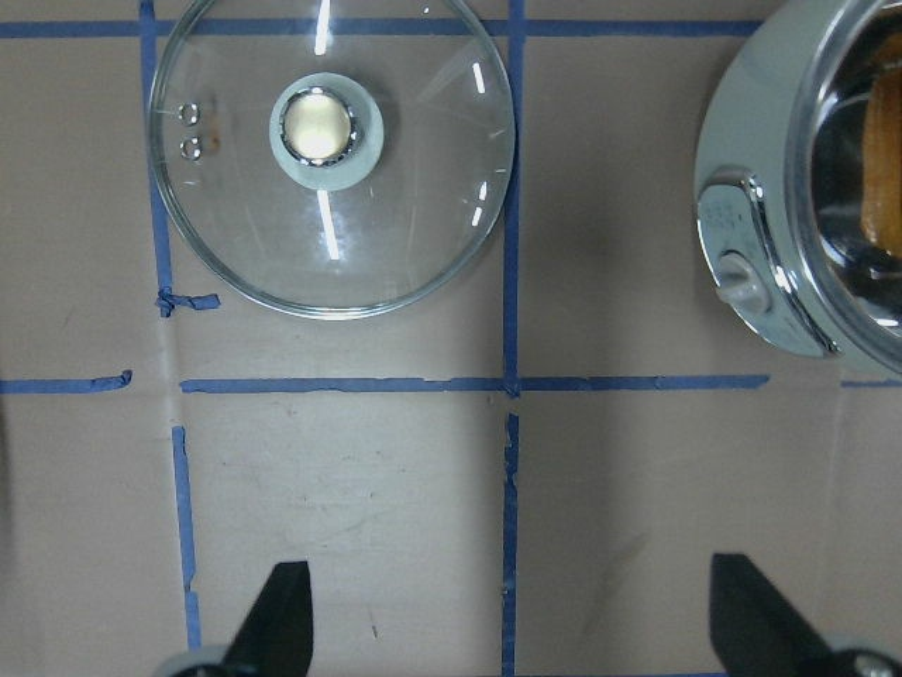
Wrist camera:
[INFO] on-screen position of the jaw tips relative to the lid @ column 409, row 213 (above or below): Below.
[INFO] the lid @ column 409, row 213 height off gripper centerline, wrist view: Up: 11.3 cm.
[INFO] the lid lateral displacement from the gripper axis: Left: 4.4 cm.
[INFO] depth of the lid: 44.5 cm.
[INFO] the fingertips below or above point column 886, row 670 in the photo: Above.
